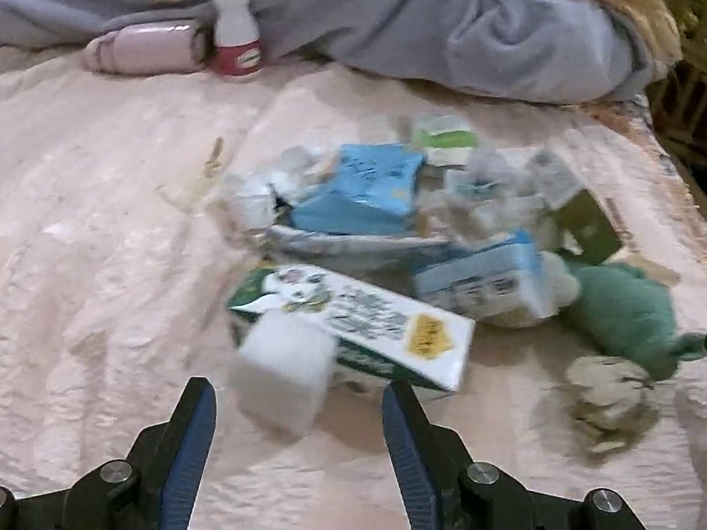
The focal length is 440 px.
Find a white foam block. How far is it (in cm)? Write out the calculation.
Location: (286, 359)
Edge pixels: (239, 349), (328, 387)
Size in the image = √((328 - 239)² + (387 - 349)²) = 97 px
Real size ≈ 4.0 cm
Depth = focal length × real size / size in the image = 440 × 4.0 / 97 = 18.1 cm
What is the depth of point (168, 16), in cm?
42.8
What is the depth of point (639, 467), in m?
0.168
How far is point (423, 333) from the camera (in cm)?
20.2
